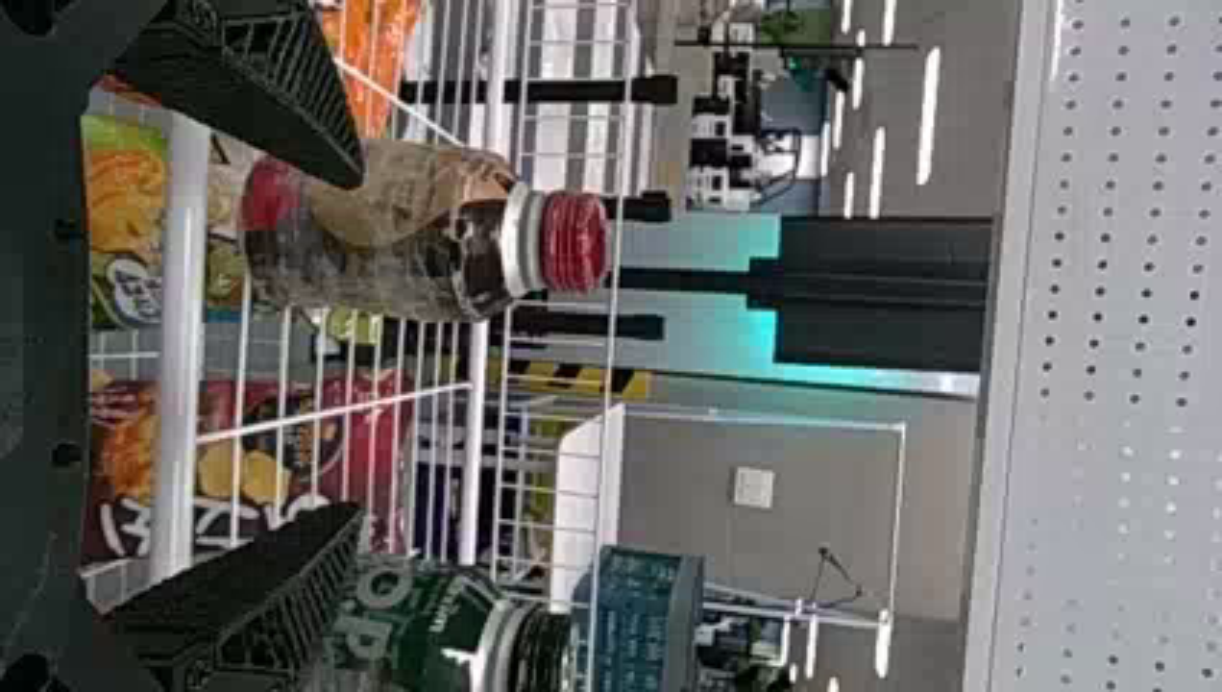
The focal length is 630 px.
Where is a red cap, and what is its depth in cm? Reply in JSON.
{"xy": [574, 214], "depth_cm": 22.2}
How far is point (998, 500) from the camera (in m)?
0.389
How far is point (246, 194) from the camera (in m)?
0.223
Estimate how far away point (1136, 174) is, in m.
0.371
